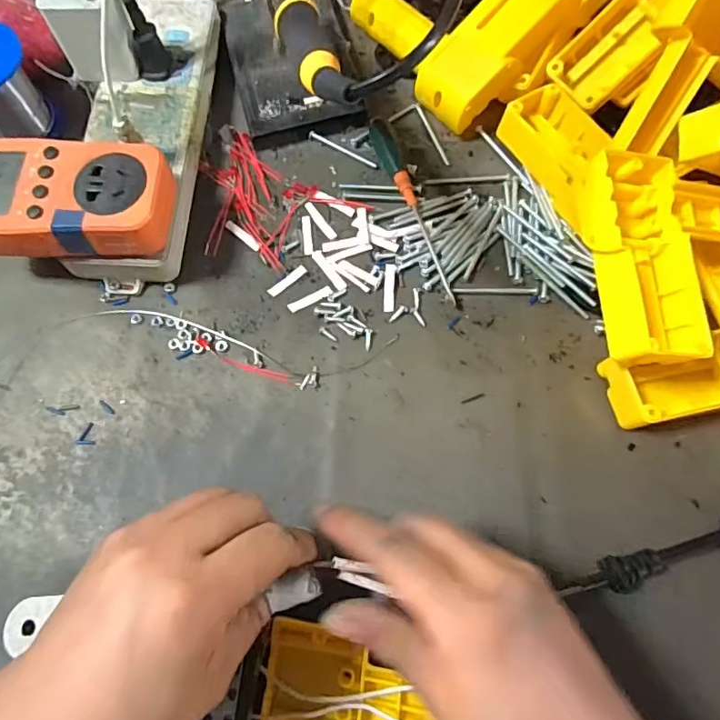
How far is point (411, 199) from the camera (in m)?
0.342
